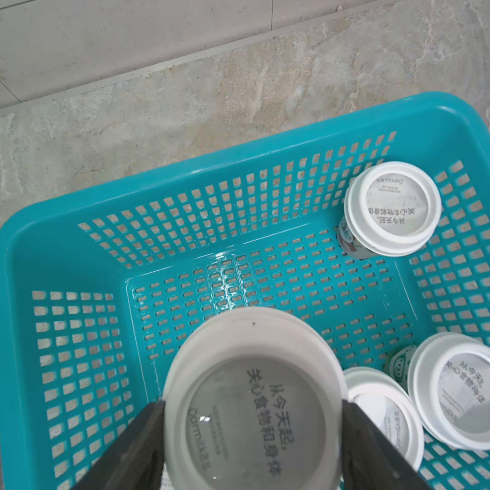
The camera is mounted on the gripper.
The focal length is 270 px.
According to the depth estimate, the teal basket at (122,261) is 9.8 in from the camera.
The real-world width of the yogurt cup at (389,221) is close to 2.9 in.
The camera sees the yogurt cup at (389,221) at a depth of 8.7 in.
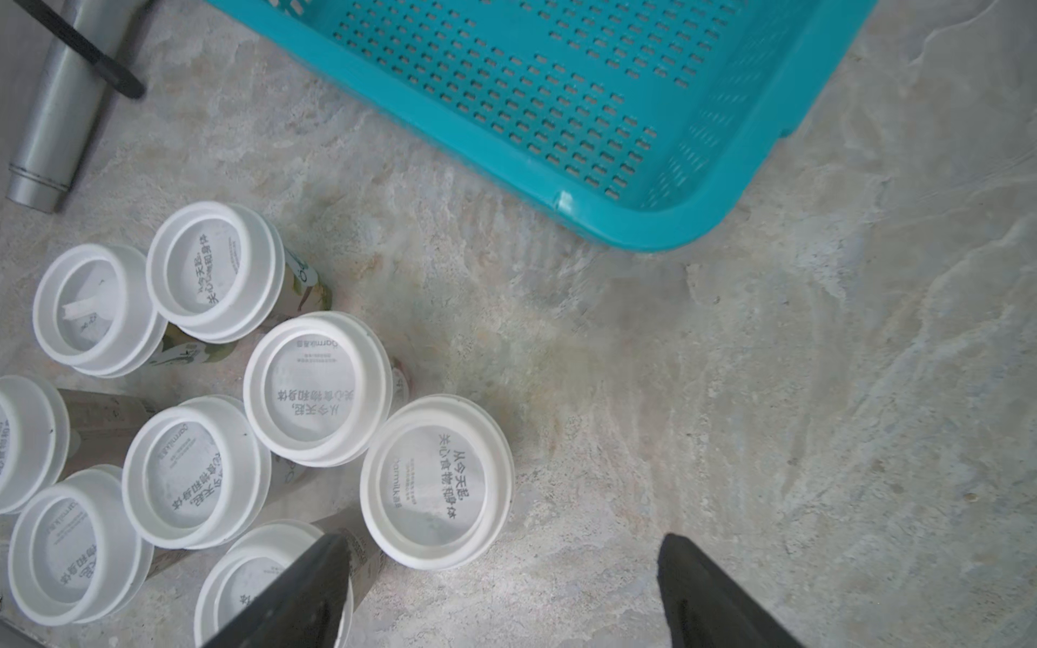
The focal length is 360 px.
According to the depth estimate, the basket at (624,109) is 9.6 in from the camera.
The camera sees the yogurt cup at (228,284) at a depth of 7.7 in.
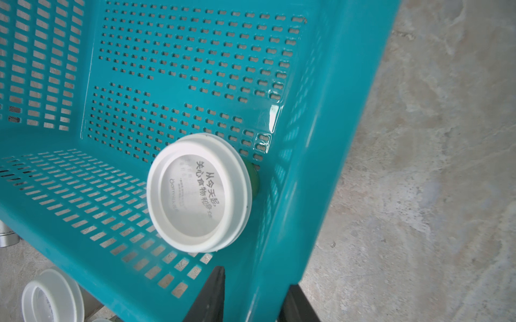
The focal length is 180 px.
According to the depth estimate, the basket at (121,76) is 9.2 in from the camera.
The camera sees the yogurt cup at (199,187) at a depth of 4.6 in.
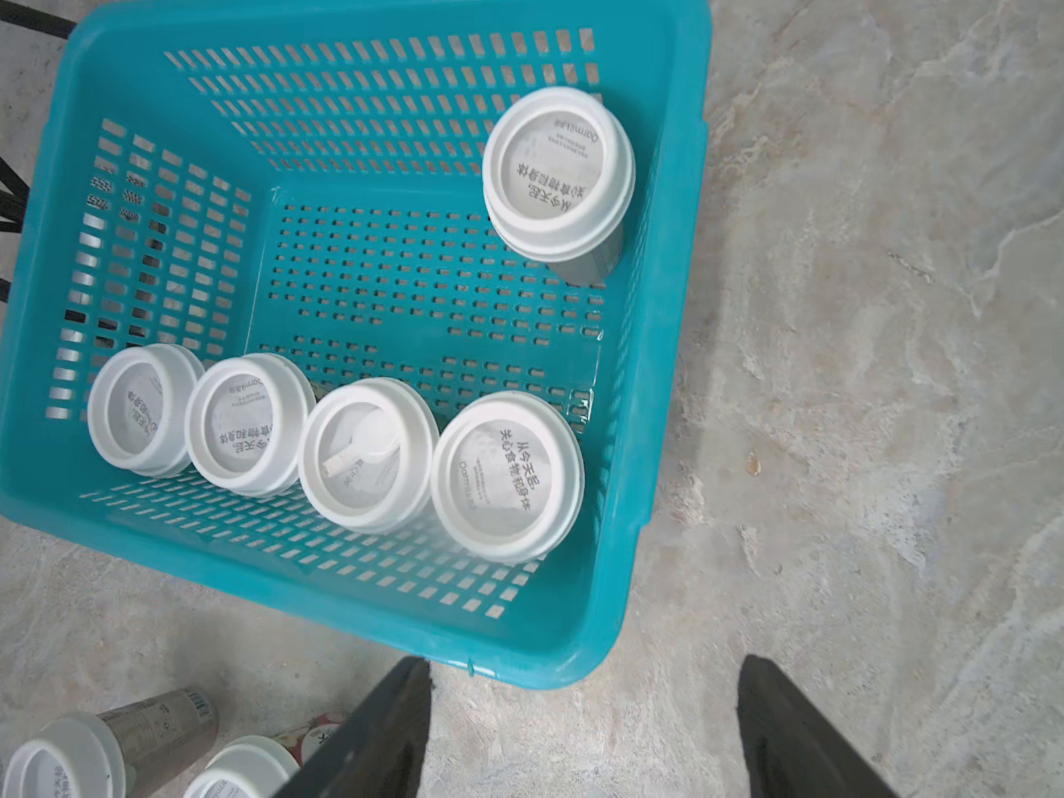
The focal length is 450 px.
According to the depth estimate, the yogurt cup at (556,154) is 8.3 in from the camera.
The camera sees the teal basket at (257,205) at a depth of 13.3 in.
